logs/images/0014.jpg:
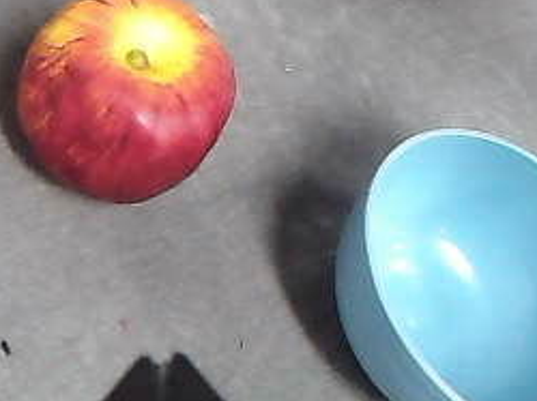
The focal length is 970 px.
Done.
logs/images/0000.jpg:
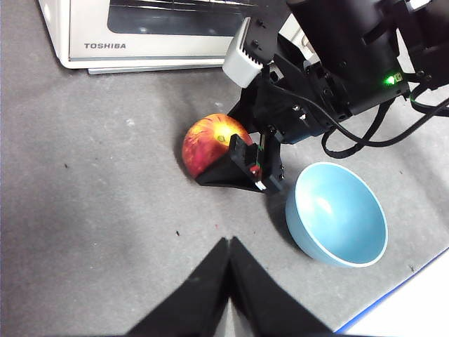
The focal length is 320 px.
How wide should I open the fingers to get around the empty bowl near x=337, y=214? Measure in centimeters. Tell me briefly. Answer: Roughly 11.6 cm.
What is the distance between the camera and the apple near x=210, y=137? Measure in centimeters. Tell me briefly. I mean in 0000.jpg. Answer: I'd say 31.7 cm.
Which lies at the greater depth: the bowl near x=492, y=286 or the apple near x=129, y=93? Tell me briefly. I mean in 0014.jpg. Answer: The bowl is the farther one.
